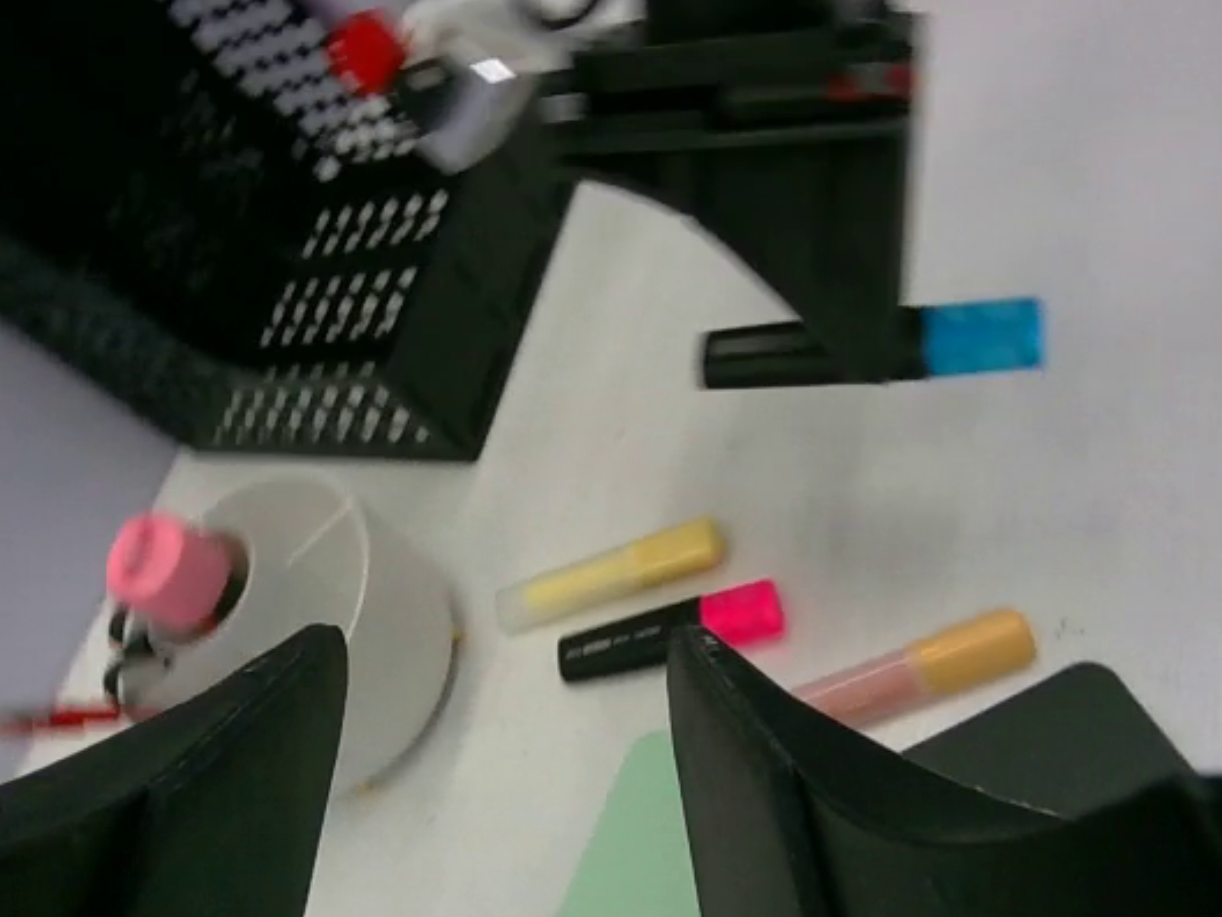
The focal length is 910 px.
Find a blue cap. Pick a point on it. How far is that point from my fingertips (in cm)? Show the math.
Where the fingertips would meet: at (502, 648), depth ≈ 14.9 cm
Blue cap: at (973, 339), depth ≈ 27.3 cm
Forward = object depth − fingertip depth = 27.3 − 14.9 = 12.4 cm
Right of the fingertips ≈ 13.8 cm
Down from the fingertips ≈ -8.0 cm
Total distance = √(forward² + right² + down²) = √(12.4² + 13.8² + (-8.0)²) = 20.2 cm
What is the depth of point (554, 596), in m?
0.438
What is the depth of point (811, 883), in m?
0.074
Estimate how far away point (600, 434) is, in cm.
48.9
